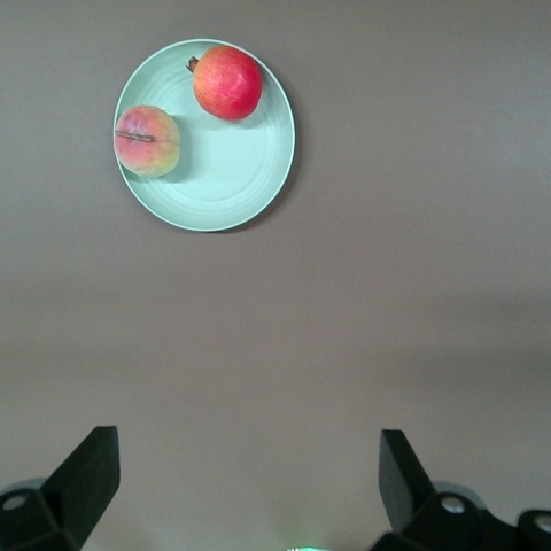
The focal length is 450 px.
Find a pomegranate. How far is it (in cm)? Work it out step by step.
Pixel: (227, 77)
Endpoints: (196, 98), (258, 67)
Size in pixels = √((258 - 196)² + (98 - 67)²) = 69 px
Real size ≈ 7.7 cm
Depth = focal length · real size / size in pixels = 450 · 7.7 / 69 = 50.2 cm
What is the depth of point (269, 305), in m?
0.601
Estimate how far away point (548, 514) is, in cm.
9.7
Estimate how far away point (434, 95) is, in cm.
52.7
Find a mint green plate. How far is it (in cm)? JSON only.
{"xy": [232, 169], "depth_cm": 56.6}
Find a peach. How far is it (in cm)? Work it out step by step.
Pixel: (146, 132)
Endpoints: (146, 106), (146, 176)
Size in pixels = 176 - 106 = 70 px
Real size ≈ 8.0 cm
Depth = focal length · real size / size in pixels = 450 · 8.0 / 70 = 51.4 cm
